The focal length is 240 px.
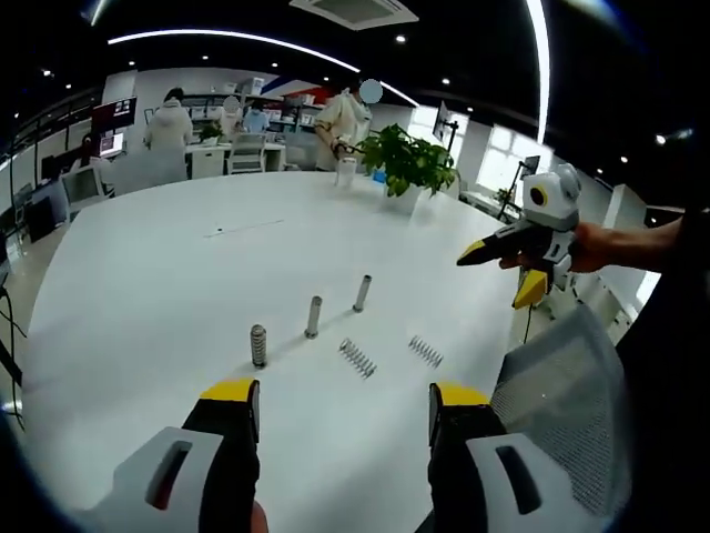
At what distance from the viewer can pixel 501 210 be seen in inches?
91.11

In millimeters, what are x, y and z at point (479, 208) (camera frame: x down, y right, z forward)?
(-1034, 1958, 3024)

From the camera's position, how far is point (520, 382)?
10.43 inches

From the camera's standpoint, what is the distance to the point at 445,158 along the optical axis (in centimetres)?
70.4

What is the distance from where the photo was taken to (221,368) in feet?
0.697

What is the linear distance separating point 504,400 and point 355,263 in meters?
0.370

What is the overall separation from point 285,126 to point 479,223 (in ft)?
15.967

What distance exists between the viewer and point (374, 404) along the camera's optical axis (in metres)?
0.221

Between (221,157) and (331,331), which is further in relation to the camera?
(221,157)

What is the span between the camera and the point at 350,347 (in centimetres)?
28.3

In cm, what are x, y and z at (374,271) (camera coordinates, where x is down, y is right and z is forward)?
(-1.1, 4.9, 45.2)

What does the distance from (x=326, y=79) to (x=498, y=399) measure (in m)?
6.903

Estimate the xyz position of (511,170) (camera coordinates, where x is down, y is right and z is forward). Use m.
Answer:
(-2.400, 3.663, 3.940)

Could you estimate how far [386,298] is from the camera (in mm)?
387

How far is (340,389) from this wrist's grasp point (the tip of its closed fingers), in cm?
13.1

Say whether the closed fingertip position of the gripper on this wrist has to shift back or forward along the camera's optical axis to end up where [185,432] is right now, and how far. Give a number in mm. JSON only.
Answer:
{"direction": "back", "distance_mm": 68}

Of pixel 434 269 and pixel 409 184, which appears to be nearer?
pixel 434 269

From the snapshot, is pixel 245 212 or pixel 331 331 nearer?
pixel 331 331

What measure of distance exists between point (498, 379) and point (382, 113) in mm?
7024

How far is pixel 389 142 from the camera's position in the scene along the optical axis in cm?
71.9

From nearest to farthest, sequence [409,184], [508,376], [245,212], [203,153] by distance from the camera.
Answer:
[508,376], [245,212], [409,184], [203,153]

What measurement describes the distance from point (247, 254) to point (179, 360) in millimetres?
245

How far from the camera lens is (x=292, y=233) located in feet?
1.691

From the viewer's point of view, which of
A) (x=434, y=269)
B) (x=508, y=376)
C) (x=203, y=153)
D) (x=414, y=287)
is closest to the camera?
(x=508, y=376)

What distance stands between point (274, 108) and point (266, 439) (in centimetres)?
602.7

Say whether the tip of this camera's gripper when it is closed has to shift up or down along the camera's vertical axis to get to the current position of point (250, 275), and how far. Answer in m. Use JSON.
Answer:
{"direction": "up", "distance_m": 0.060}

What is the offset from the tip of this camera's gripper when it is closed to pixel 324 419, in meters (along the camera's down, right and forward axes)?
(0.079, -0.027, 0.081)
